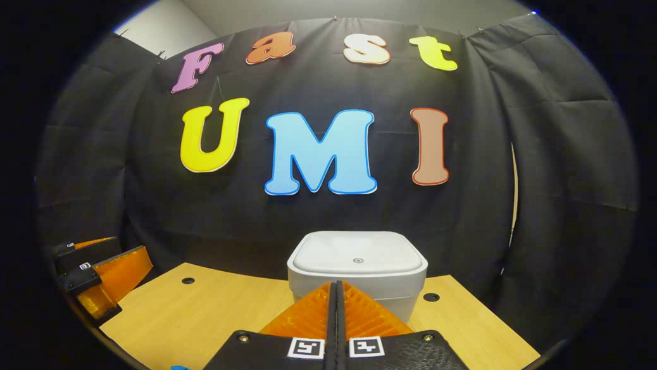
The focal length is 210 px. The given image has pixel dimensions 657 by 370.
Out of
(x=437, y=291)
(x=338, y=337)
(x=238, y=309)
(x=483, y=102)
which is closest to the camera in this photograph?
(x=338, y=337)

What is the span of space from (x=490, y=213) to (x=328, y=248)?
638 millimetres

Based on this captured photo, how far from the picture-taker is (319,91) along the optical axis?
589 mm

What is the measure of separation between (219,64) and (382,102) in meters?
0.693

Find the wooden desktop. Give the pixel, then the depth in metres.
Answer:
(213, 318), 0.340 metres

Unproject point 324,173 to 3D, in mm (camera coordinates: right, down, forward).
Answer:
(-12, -38, 577)

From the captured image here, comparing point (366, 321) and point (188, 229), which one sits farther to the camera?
point (188, 229)

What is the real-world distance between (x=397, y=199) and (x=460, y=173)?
26.6 centimetres

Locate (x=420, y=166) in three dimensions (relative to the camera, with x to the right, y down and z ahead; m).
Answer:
(0.290, -0.070, 0.585)

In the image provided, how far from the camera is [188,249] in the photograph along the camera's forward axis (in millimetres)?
610

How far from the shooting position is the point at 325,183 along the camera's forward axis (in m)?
0.584

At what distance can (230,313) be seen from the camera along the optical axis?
0.376 meters

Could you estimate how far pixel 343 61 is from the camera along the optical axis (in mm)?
589

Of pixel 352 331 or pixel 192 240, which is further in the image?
pixel 192 240

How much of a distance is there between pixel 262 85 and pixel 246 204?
1.527ft

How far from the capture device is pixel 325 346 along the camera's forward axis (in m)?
0.058

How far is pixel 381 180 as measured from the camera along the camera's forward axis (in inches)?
23.10

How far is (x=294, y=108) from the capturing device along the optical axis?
1.936ft
